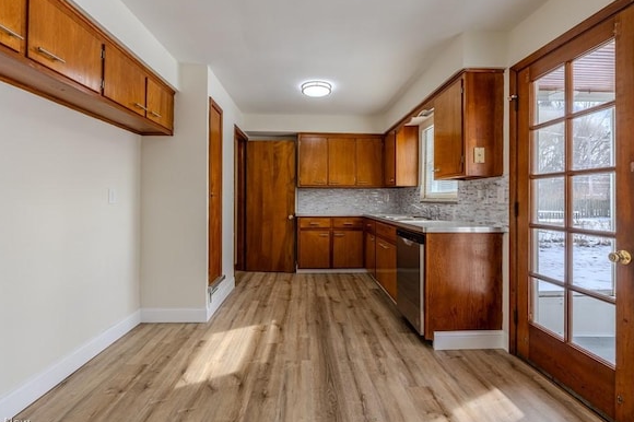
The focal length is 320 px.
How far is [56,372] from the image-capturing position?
6.47 feet

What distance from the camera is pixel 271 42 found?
2553 millimetres

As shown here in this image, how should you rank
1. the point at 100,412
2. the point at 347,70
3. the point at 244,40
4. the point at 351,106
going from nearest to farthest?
the point at 100,412, the point at 244,40, the point at 347,70, the point at 351,106

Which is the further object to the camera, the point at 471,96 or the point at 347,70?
the point at 347,70

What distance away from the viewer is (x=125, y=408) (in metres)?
1.76

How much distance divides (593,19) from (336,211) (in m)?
4.03

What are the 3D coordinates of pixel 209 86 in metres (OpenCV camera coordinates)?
(-1.05, -1.22, 3.08)

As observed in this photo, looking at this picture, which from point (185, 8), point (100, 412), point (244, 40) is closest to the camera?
point (100, 412)

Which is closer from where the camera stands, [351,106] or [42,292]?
[42,292]

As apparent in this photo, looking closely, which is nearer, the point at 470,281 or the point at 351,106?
the point at 470,281

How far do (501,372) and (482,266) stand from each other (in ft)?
2.40

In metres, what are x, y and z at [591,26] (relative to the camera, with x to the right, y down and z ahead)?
(1.52, -1.02, 1.71)

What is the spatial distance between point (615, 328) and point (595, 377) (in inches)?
13.0

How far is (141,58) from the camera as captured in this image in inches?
91.5

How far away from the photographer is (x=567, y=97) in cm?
189

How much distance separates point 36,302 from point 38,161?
31.6 inches

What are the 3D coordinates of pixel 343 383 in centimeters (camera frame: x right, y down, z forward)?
(17, 107, 200)

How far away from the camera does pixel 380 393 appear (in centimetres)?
190

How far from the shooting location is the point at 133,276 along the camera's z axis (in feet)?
9.51

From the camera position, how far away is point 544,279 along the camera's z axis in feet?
6.92

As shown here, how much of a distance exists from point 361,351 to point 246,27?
2.58m

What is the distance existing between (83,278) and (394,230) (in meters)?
2.64

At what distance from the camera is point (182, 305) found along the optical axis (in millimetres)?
3013
